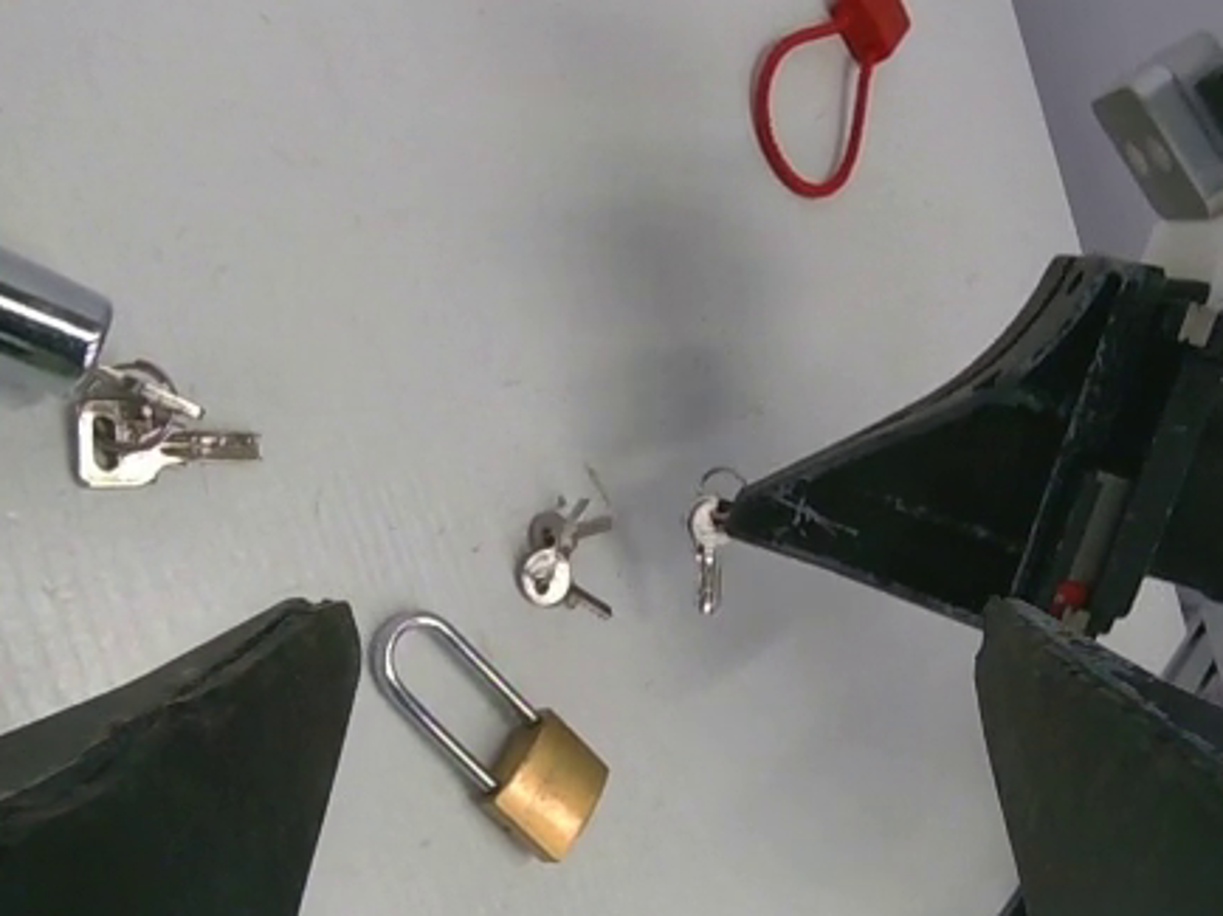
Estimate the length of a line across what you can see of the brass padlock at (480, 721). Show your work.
Physical size: about 7.3 cm
Edges: (385, 626), (584, 825)
Apparent size = sqrt((584 - 385)^2 + (825 - 626)^2) = 281 px
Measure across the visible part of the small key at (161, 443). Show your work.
Physical size: about 3.7 cm
Edges: (77, 443), (257, 443)
Apparent size = 257 - 77 = 180 px
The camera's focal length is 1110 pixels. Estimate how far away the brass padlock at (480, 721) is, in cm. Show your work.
Distance = focal length * physical size / apparent size = 1110 * 7.3 / 281 = 28.8 cm
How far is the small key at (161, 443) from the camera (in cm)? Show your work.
Distance = focal length * physical size / apparent size = 1110 * 3.7 / 180 = 22.8 cm
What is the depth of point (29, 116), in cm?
22.4
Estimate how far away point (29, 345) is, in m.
0.198
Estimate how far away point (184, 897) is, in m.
0.100
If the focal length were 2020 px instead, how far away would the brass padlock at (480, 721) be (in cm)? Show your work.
Distance = focal length * physical size / apparent size = 2020 * 7.3 / 281 = 52.5 cm
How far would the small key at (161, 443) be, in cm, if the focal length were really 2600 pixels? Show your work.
Distance = focal length * physical size / apparent size = 2600 * 3.7 / 180 = 53.4 cm
